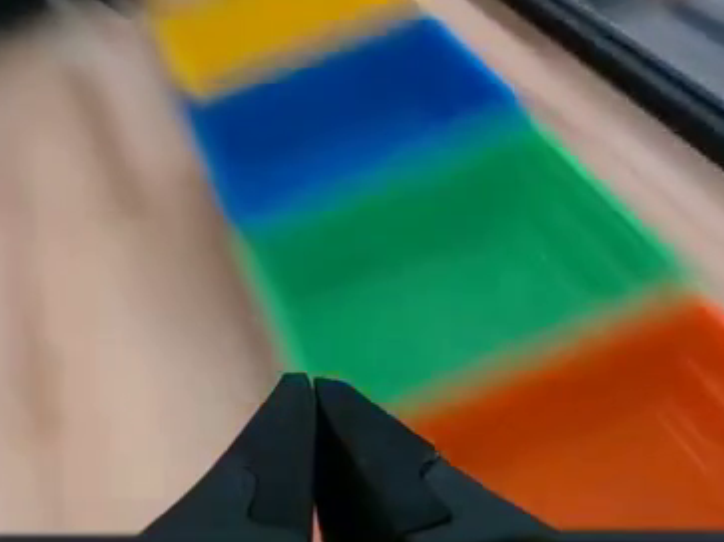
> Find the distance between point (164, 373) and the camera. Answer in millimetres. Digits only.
338
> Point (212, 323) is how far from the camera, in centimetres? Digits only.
35
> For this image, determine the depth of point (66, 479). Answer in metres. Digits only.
0.31
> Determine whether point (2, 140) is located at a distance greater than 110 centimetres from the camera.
No
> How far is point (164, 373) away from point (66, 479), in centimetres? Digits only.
7
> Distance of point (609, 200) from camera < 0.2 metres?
No
